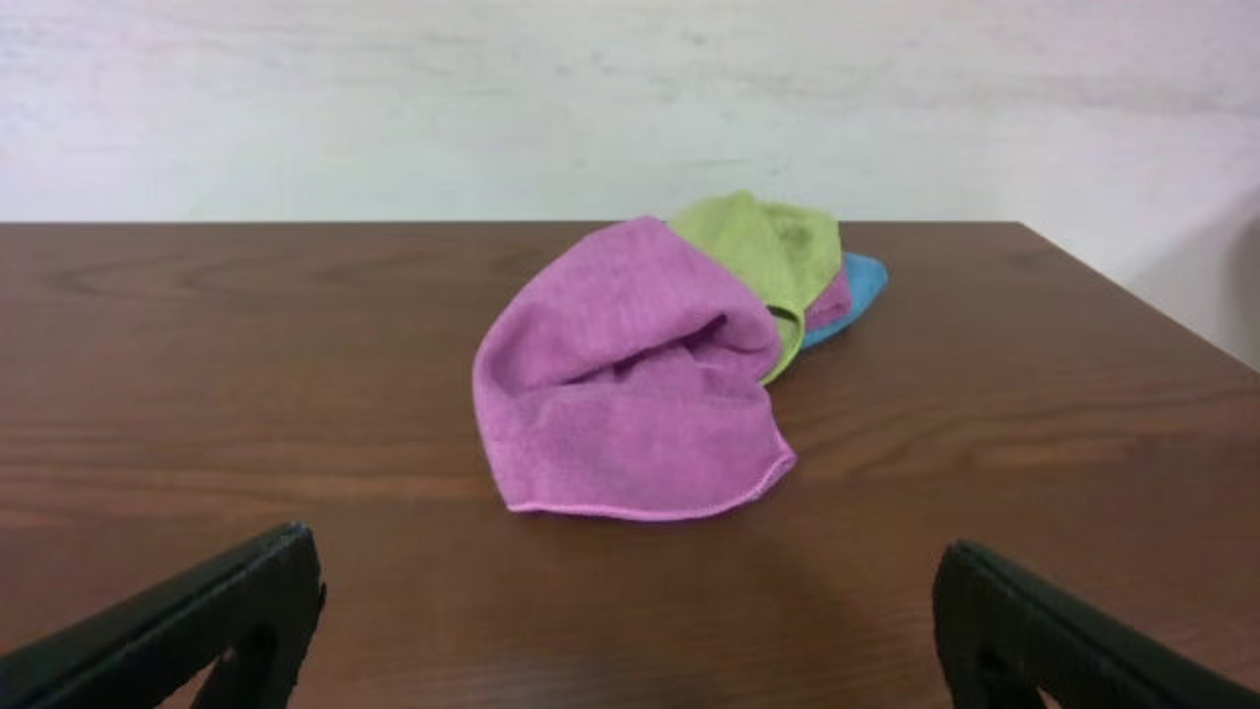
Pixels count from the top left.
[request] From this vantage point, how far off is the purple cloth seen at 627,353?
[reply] Somewhere near 13.8 in.
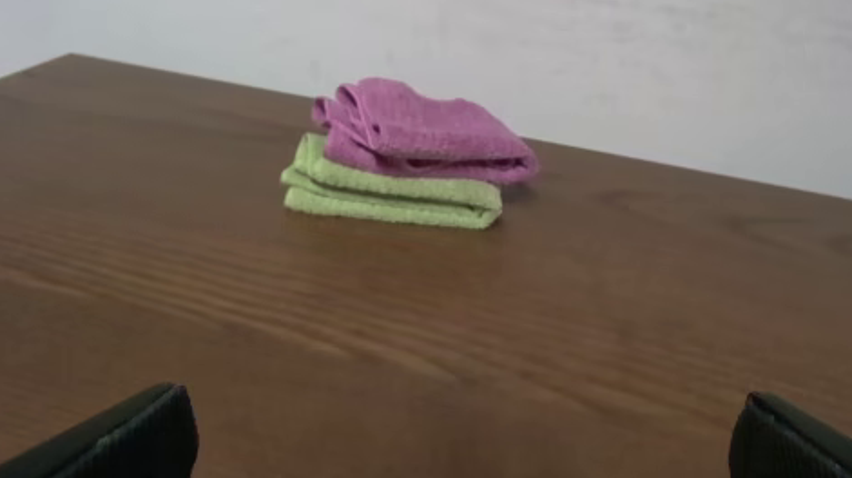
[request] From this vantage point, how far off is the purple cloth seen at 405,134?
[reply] Somewhere near 16.4 in.
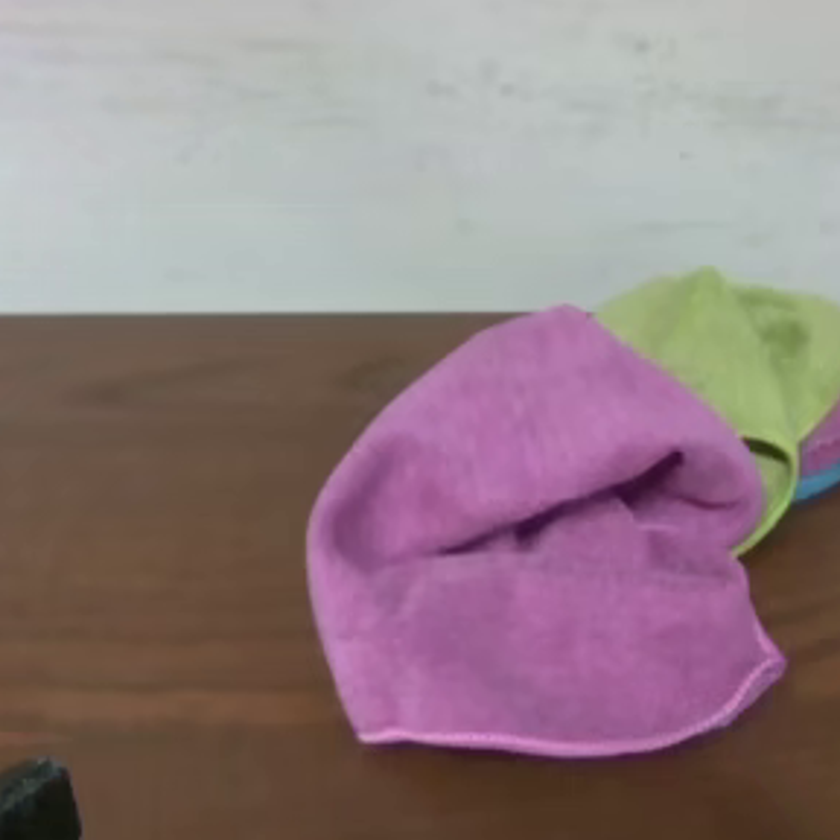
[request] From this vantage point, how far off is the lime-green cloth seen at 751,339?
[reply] Somewhere near 17.1 in.
